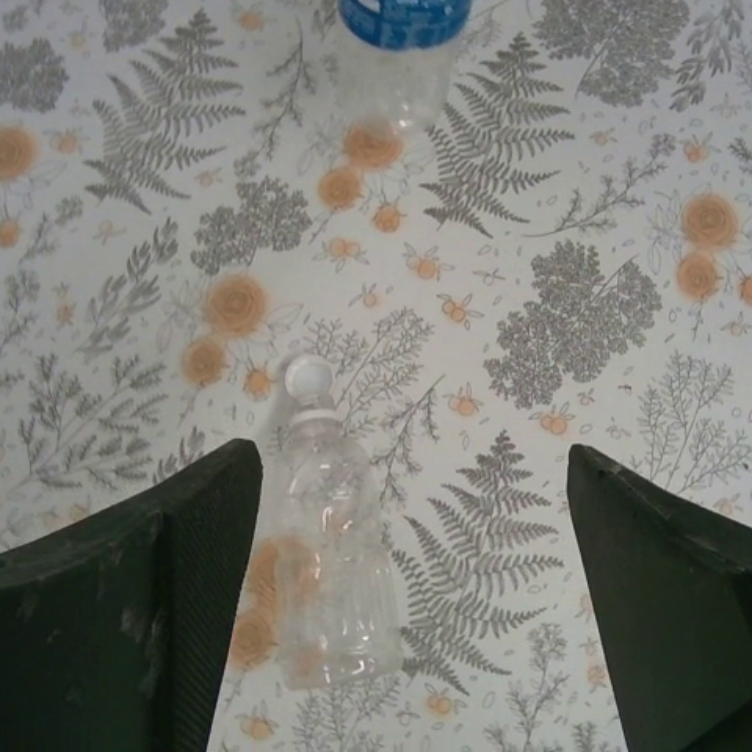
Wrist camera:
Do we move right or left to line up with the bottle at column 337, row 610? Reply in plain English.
The lateral correction needed for the bottle at column 337, row 610 is to the left.
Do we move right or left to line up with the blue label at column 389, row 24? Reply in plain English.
The lateral correction needed for the blue label at column 389, row 24 is to the left.
